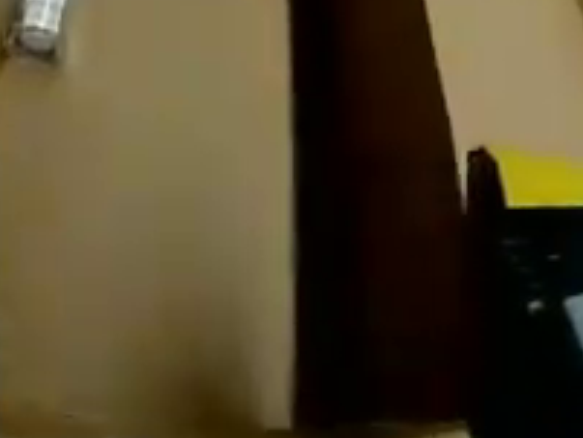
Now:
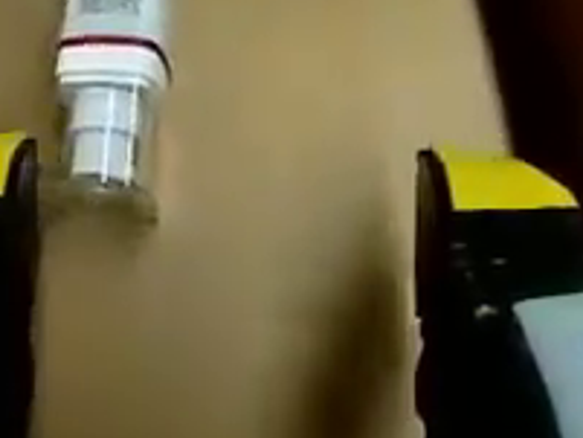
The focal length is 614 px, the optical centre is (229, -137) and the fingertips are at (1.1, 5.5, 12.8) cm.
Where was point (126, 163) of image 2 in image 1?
[55, 24]
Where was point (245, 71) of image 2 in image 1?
out of view
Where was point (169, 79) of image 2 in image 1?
out of view
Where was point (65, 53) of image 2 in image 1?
out of view
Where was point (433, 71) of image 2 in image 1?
[253, 21]
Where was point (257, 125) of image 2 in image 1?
[138, 25]
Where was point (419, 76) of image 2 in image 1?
[244, 23]
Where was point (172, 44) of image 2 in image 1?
out of view
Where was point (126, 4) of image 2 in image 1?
out of view
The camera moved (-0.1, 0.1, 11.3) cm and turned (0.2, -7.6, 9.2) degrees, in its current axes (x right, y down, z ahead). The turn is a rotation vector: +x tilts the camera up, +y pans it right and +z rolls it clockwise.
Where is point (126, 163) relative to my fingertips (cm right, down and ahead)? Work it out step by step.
Same point in image 1: (55, 24)
Lens distortion: too large to triangulate
Depth by eye ≈ 13.3 cm
Right of the camera ≈ -2.5 cm
Down from the camera ≈ 7.2 cm
Offset = (right, down, depth) − fingertips = (-2.5, 7.2, 13.3) − (1.1, 5.5, 12.8) = (-3.6, 1.7, 0.5) cm
Between the fingers? maybe
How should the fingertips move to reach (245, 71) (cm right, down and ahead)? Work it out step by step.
Same point in image 1: out of view, so can't triangulate
Depth by eye ≈ 17.1 cm
Right of the camera ≈ 0.4 cm
Down from the camera ≈ 6.0 cm
Offset = (right, down, depth) − fingertips = (0.4, 6.0, 17.1) − (1.1, 5.5, 12.8) = (-0.7, 0.5, 4.3) cm
Between the fingers? no
